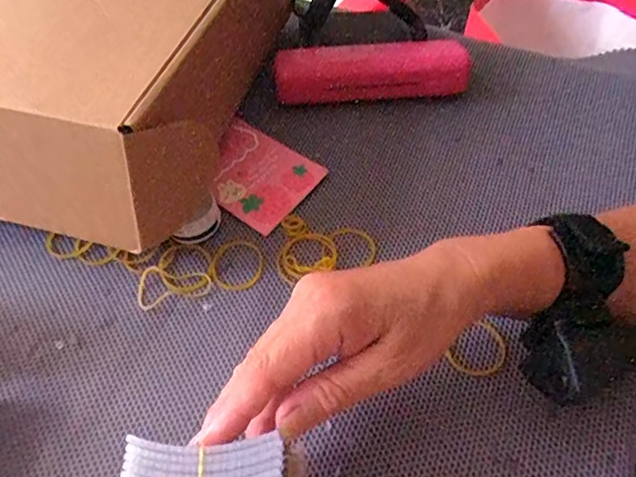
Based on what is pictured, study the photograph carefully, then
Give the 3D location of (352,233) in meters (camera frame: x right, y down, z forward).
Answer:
(0.023, -0.003, 0.362)

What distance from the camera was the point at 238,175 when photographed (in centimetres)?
39.4

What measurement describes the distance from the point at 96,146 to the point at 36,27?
109 mm

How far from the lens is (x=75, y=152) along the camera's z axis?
0.968ft

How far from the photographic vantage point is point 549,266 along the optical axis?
27.2 centimetres

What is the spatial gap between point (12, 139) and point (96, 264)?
0.307 ft

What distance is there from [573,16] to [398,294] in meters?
0.499

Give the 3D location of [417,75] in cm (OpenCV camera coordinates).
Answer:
(7.2, -11.8, 39.4)

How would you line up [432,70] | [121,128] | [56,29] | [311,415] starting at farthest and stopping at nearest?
[432,70] → [56,29] → [121,128] → [311,415]

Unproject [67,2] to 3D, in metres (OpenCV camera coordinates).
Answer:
(-0.164, -0.154, 0.351)

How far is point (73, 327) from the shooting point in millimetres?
332

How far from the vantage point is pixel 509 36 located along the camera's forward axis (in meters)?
0.723

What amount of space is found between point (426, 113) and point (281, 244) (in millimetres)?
152

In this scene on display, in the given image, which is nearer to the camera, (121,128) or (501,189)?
(121,128)

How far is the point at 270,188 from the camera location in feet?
1.262

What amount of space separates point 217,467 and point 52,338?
16.9 cm

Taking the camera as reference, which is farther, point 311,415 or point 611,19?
point 611,19

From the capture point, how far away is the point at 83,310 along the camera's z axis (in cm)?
33.8

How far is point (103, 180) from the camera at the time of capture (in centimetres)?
30.2

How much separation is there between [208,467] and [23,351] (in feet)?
0.569

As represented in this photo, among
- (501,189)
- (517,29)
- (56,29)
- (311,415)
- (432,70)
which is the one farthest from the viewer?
(517,29)

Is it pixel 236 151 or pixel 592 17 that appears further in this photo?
pixel 592 17

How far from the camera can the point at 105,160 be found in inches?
11.53
